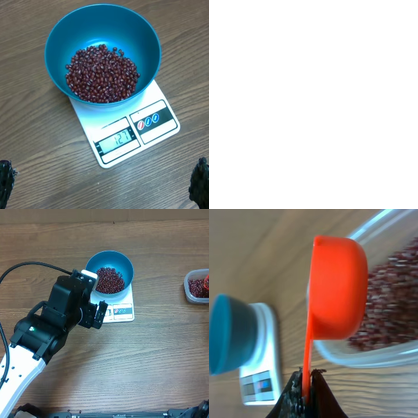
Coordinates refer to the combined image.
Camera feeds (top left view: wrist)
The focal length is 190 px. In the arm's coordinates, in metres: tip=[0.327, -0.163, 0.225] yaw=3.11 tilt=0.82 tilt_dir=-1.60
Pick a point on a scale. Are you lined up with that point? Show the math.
Scale: pixel (151, 139)
Spot straight below the gripper: (103, 174)
Gap right in the image ~ 0.079 m
Gap up in the image ~ 0.056 m
Image right, in the arm's axes = (cos(yaw), sin(yaw)) = (cos(3.11), sin(3.11)) = (-1.000, 0.032)
Image up, in the arm's axes = (-sin(yaw), cos(yaw)) = (-0.032, -1.000)
Move = gap right * image right + gap up * image up = 0.079 * (-1.000, 0.032) + 0.056 * (-0.032, -1.000) = (-0.081, -0.053) m
Goal = tip + move = (0.327, -0.163) + (-0.081, -0.053) = (0.246, -0.216) m
Distance to move = sqrt((-0.081)**2 + (-0.053)**2) = 0.097 m
Lined up (within 0.02 m)? 0.097 >= 0.02, so no
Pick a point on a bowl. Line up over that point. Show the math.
Bowl: pixel (59, 53)
Spot straight below the gripper: (103, 174)
Gap right in the image ~ -0.075 m
Gap up in the image ~ 0.183 m
Image right, in the arm's axes = (cos(yaw), sin(yaw)) = (cos(3.11), sin(3.11)) = (-1.000, 0.032)
Image up, in the arm's axes = (-sin(yaw), cos(yaw)) = (-0.032, -1.000)
Move = gap right * image right + gap up * image up = -0.075 * (-1.000, 0.032) + 0.183 * (-0.032, -1.000) = (0.069, -0.185) m
Goal = tip + move = (0.327, -0.163) + (0.069, -0.185) = (0.396, -0.348) m
Distance to move = sqrt(0.069**2 + (-0.185)**2) = 0.197 m
Already lined up (within 0.02 m)? 0.197 >= 0.02, so no
